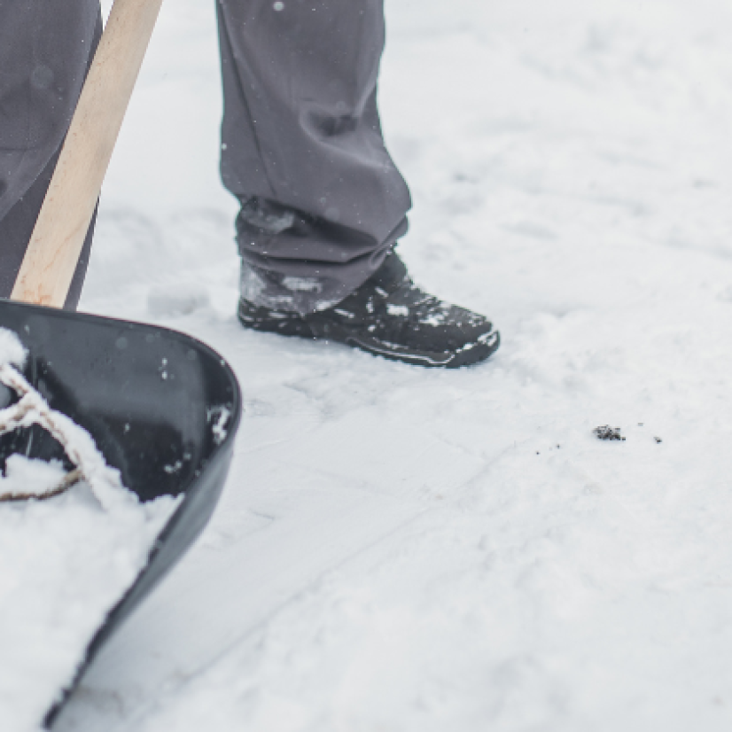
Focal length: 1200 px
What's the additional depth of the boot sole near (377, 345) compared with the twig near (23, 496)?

The difference in camera distance, the boot sole near (377, 345) minus the twig near (23, 496), is 38 centimetres.

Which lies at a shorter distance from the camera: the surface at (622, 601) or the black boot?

Checking the surface at (622, 601) against the black boot, the one with less depth is the surface at (622, 601).

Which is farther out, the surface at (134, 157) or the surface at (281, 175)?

Of the two, the surface at (134, 157) and the surface at (281, 175), the farther is the surface at (134, 157).

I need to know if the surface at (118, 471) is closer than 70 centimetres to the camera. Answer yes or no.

no

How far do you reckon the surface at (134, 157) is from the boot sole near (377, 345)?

The segment joining the surface at (134, 157) and the boot sole near (377, 345) has a length of 58 centimetres.

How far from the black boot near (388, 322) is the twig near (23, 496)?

The vector from the twig near (23, 496) to the black boot near (388, 322) has a length of 52 centimetres.

